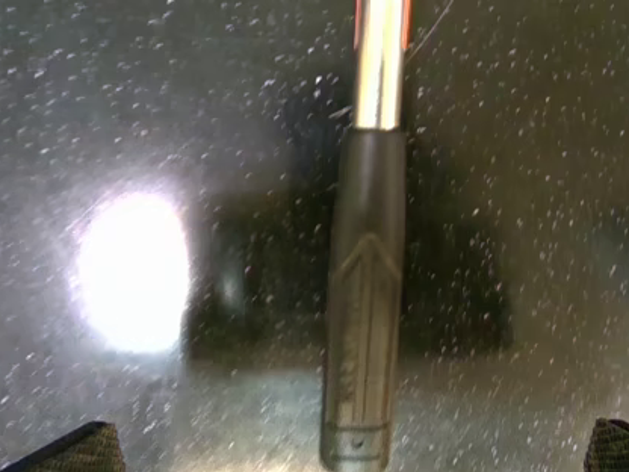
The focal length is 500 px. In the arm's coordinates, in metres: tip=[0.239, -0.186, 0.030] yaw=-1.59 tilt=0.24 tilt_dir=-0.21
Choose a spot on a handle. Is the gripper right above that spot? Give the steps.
Handle: pixel (365, 333)
Spot straight below the gripper: (354, 396)
Offset right in the image ≈ 0.002 m
Offset up in the image ≈ 0.015 m
Image right, in the arm's axes = (cos(yaw), sin(yaw)) = (cos(-1.59), sin(-1.59)) = (-0.019, -1.000)
Image up, in the arm's axes = (-sin(yaw), cos(yaw)) = (1.000, -0.019)
Move = offset right × image right + offset up × image up = 0.002 × (-0.019, -1.000) + 0.015 × (1.000, -0.019) = (0.015, -0.002) m
New position = tip + move = (0.239, -0.186) + (0.015, -0.002) = (0.254, -0.188) m
Length of the move = √(0.015² + (-0.002)²) = 0.015 m
Lined up (within 0.02 m)? 0.015 < 0.02, so yes
